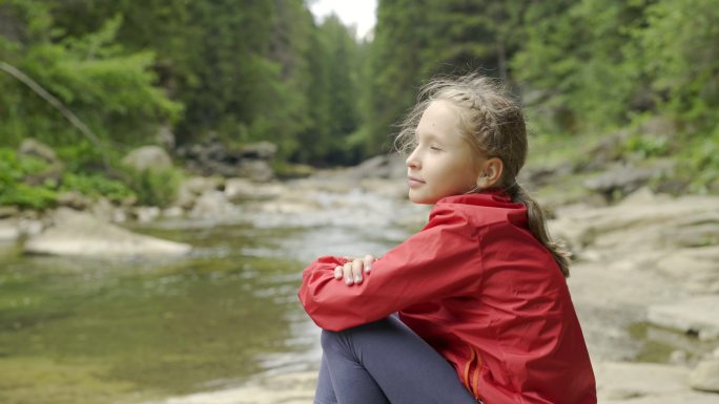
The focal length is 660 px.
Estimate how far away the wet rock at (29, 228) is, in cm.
917.2
